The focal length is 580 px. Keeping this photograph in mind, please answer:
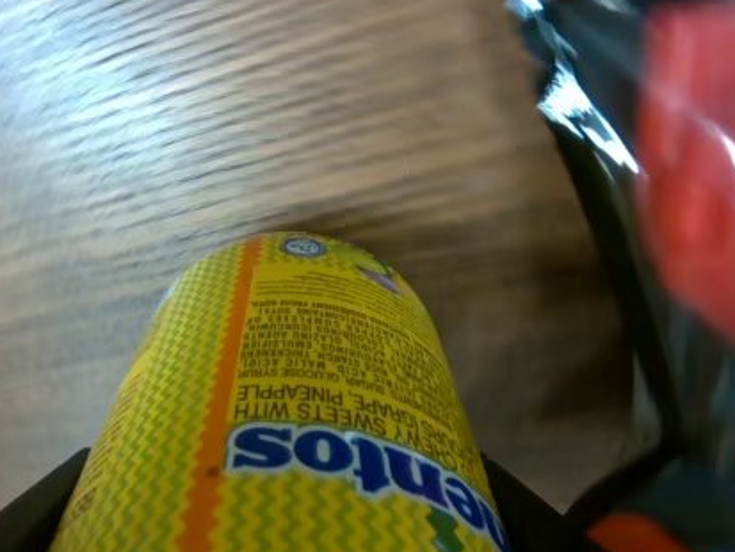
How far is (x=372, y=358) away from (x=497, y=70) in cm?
5.6

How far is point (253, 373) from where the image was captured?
7.1cm

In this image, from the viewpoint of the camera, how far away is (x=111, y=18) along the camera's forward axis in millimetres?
103

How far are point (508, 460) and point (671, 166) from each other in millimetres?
73

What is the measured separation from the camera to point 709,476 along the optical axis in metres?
0.094

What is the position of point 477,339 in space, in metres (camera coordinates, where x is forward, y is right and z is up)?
(0.121, 0.022, -0.013)

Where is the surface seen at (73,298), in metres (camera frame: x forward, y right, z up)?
(0.127, -0.069, -0.005)

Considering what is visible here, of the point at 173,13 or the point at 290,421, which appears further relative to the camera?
the point at 173,13

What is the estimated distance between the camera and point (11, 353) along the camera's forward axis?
0.442 feet

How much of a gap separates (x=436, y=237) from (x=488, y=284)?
1.4 centimetres

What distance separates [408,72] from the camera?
0.339 feet

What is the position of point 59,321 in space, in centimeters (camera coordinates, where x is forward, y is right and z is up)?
(13.0, -7.4, -1.1)

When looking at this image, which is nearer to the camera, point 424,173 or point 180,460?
point 180,460

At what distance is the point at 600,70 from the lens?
0.296 ft

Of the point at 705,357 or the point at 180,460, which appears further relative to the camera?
the point at 705,357

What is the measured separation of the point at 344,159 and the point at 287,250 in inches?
0.86

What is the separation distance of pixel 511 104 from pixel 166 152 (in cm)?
6.6

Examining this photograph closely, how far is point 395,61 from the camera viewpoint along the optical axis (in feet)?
0.337

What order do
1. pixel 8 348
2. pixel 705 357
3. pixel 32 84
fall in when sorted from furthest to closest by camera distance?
pixel 8 348 → pixel 32 84 → pixel 705 357

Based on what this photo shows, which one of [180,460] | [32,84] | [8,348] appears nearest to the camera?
[180,460]

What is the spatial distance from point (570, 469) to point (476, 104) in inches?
3.13

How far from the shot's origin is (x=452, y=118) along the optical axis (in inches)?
4.15

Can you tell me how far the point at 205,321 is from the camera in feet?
0.270
